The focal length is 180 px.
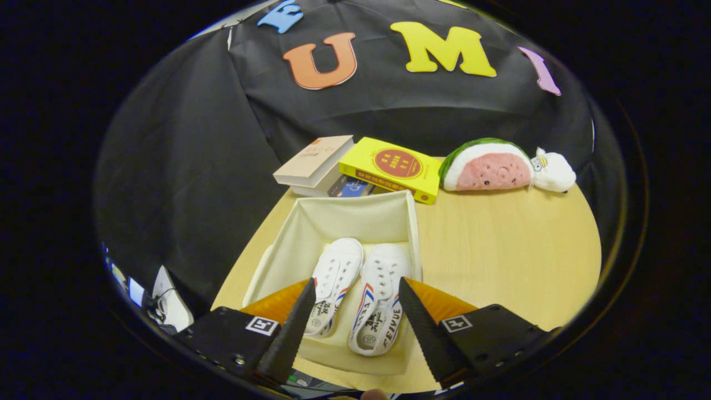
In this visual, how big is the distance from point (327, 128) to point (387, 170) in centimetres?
46.3

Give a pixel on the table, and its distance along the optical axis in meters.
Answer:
(500, 250), 0.283 meters

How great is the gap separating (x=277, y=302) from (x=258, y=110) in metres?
0.976

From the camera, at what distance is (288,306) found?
0.091 metres

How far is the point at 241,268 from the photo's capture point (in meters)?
0.398

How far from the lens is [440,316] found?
7.7 centimetres

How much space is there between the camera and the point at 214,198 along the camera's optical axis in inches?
24.65

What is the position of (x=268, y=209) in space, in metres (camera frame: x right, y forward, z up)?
(-0.512, 0.902, -0.037)

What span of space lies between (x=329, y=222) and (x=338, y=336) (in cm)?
24.4

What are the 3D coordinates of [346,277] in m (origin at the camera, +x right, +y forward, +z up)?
(-0.022, 0.266, -0.134)

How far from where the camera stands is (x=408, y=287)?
12.7 centimetres

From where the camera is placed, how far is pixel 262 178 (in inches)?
32.92

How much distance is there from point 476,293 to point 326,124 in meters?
0.853

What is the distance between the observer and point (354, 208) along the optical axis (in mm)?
280

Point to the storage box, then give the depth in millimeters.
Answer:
[311,234], 326 millimeters

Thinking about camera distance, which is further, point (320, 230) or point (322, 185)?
point (322, 185)

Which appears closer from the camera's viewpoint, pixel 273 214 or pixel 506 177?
pixel 506 177

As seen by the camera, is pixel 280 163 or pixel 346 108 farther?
pixel 280 163

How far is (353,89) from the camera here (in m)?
0.579
